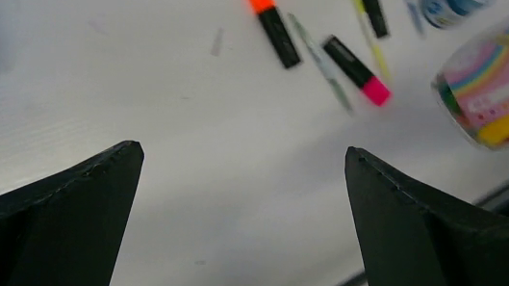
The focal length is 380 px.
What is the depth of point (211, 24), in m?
0.418
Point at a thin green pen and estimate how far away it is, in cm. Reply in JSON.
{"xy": [325, 67], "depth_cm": 45.9}
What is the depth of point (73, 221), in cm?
9.8
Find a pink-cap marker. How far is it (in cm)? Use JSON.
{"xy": [343, 56], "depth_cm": 45.7}
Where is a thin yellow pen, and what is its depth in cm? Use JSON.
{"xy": [357, 1], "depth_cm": 50.1}
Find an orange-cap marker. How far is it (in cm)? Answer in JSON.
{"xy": [263, 5], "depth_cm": 43.1}
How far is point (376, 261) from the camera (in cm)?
11.0
